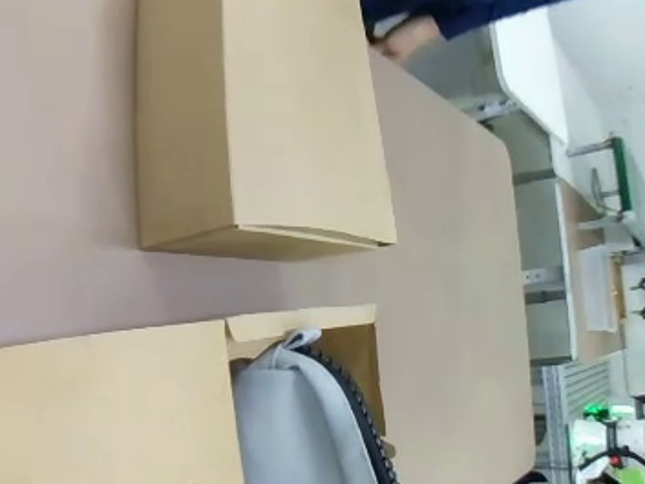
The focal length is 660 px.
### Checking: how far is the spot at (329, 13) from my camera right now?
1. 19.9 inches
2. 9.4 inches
1

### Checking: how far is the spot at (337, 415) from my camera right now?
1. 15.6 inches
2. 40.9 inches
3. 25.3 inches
1

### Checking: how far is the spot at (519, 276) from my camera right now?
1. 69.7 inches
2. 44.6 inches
2

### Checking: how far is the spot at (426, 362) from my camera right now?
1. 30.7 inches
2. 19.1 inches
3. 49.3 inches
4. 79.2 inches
1

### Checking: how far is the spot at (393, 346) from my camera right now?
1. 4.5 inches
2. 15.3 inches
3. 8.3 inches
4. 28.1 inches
4

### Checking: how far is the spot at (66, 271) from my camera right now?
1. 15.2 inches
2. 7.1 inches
1

